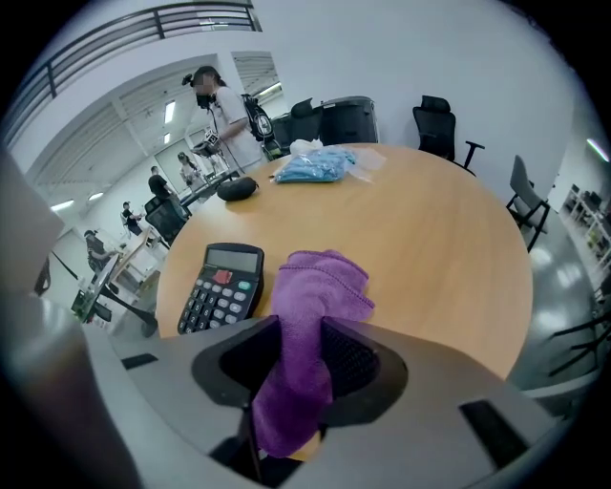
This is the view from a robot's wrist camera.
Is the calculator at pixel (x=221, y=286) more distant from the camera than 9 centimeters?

Yep.

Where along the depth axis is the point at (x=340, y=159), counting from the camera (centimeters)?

Maybe 34.5 centimeters.

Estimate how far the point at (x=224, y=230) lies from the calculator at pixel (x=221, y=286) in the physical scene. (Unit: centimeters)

Somewhere around 18.6 centimeters.

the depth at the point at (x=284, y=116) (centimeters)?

Approximately 135.7 centimeters.

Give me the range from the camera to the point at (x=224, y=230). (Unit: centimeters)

Roughly 31.5 centimeters from the viewpoint.

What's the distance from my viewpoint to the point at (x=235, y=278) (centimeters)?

Estimated at 17.3 centimeters.

